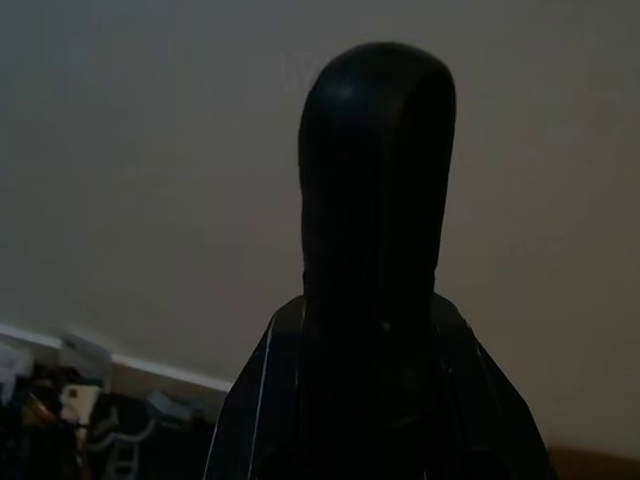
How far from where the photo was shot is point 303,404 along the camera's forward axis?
0.220ft

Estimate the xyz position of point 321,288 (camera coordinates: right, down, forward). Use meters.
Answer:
(0.000, 0.007, 0.071)

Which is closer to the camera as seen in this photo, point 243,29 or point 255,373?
point 255,373

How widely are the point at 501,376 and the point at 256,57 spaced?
414 mm

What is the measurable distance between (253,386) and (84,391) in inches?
31.57

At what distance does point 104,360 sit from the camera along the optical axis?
2.534 ft

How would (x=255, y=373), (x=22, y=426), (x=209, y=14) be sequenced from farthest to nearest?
(x=22, y=426) > (x=209, y=14) > (x=255, y=373)

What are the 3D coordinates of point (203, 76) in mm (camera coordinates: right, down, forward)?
(-111, -156, 454)

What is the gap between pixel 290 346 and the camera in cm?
7.7

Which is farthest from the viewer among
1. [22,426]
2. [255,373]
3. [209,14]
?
[22,426]

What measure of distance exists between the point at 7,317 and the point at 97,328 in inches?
6.52

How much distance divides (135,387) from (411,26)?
0.686 m

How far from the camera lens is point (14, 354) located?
31.25 inches

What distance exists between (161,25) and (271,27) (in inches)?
4.14

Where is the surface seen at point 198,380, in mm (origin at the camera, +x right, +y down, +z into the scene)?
(-188, 216, 760)

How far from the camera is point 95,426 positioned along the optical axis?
75.4 centimetres

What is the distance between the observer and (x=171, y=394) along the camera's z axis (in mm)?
783

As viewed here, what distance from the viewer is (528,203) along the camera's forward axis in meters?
0.458

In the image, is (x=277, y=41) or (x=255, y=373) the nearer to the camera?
(x=255, y=373)

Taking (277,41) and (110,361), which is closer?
(277,41)

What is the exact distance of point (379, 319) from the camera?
69 mm

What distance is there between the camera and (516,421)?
2.58 inches

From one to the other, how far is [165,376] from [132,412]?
0.277 feet
